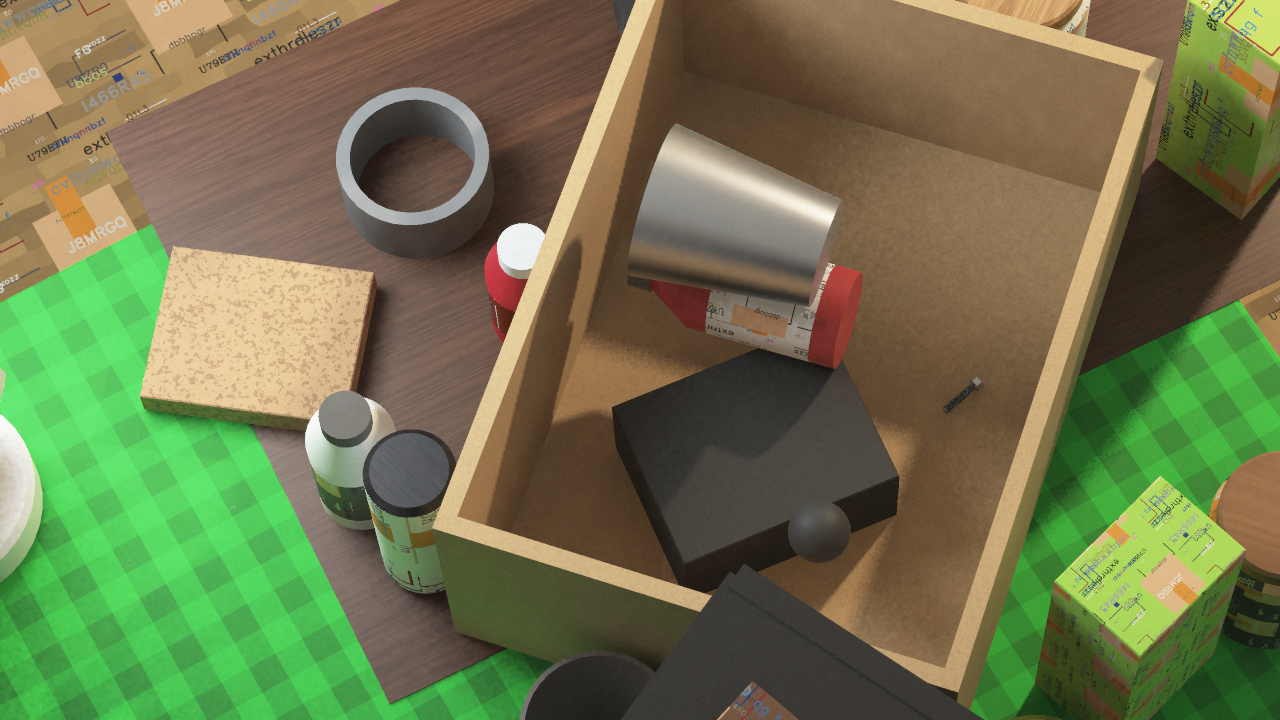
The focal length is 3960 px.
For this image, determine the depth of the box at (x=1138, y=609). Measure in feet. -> 7.0
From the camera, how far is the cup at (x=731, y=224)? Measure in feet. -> 7.2
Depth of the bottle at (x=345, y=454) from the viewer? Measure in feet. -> 7.4
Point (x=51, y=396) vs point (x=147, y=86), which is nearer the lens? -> point (x=51, y=396)
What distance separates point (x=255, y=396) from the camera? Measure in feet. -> 7.7
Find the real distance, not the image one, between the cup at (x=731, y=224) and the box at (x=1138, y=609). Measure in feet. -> 1.0
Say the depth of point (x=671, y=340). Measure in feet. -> 7.8
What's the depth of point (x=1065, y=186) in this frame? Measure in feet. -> 7.9
